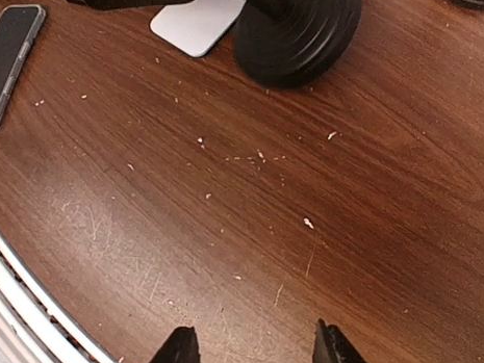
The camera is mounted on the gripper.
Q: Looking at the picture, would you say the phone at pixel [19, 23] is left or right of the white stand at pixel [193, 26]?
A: left
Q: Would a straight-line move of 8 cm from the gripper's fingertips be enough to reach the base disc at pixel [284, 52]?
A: no
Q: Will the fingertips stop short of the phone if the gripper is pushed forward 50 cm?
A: no
